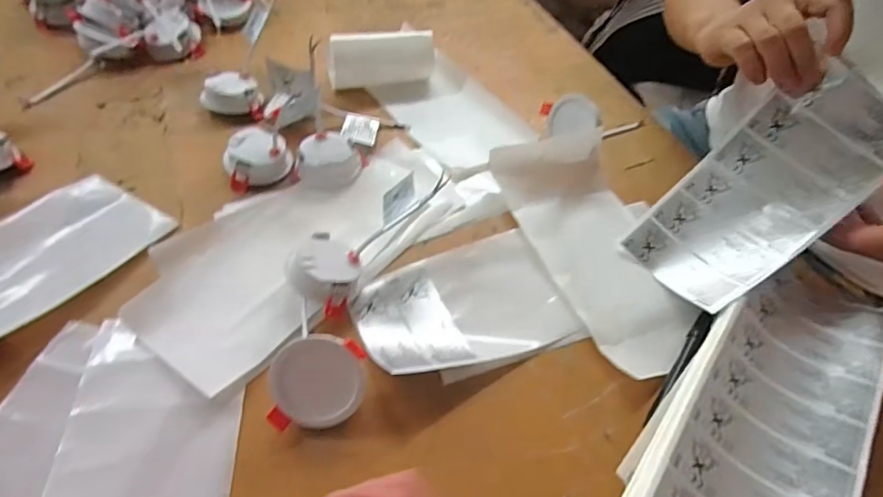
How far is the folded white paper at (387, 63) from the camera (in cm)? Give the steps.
Edge pixels: (328, 62), (434, 57)
Actual span ≈ 13.8 cm
Apparent span = sqrt((434 - 328)^2 + (62 - 57)^2) = 106 px
Focal length ≈ 520 px
Depth = focal length * actual span / apparent span = 520 * 13.8 / 106 = 67.7 cm
